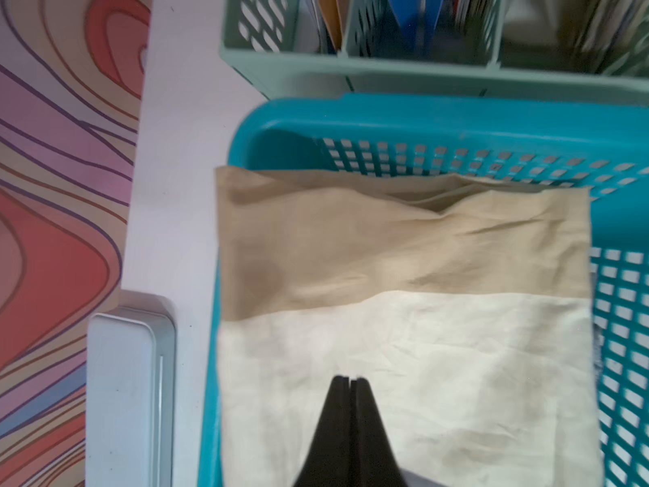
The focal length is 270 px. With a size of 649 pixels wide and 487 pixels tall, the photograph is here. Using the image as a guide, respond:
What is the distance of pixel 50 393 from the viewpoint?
338 mm

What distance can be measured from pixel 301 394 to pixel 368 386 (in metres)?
0.07

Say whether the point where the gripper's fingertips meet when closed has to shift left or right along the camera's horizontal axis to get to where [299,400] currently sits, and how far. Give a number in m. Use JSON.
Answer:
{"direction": "left", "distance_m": 0.022}

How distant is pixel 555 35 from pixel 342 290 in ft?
0.71

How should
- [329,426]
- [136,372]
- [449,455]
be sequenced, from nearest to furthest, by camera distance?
[329,426] → [449,455] → [136,372]

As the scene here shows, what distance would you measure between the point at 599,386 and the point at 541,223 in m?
0.11

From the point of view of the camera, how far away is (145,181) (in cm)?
31.2

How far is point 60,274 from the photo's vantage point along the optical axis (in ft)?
1.07

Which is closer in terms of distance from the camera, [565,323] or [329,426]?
[329,426]

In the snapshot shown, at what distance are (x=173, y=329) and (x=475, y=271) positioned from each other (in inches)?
11.91

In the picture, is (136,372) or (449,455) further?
(136,372)

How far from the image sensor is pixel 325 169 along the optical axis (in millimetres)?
194

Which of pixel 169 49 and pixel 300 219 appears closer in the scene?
pixel 300 219

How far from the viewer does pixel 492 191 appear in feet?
0.48

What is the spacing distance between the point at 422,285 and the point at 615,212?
0.13 meters

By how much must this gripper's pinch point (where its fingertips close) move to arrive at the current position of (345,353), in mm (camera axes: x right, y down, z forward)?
(4, 10, 60)

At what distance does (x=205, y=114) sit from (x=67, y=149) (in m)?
0.15

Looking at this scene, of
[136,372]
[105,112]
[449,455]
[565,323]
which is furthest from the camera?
[105,112]

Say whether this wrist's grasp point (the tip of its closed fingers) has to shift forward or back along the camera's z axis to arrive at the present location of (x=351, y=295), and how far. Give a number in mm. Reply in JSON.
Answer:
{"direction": "forward", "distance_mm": 54}

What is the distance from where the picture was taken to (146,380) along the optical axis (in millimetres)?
289

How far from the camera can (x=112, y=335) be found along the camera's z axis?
29.9cm

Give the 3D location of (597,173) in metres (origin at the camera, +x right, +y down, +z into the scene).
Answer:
(0.140, -0.033, 0.126)

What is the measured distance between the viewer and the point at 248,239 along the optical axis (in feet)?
0.46

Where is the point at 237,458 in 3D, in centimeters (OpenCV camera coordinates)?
(-4.3, 10.2, 14.3)

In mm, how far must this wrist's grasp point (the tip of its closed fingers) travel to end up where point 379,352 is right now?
69

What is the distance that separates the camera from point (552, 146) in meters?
0.11

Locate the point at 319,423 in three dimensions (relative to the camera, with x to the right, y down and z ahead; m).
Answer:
(-0.001, 0.045, 0.074)
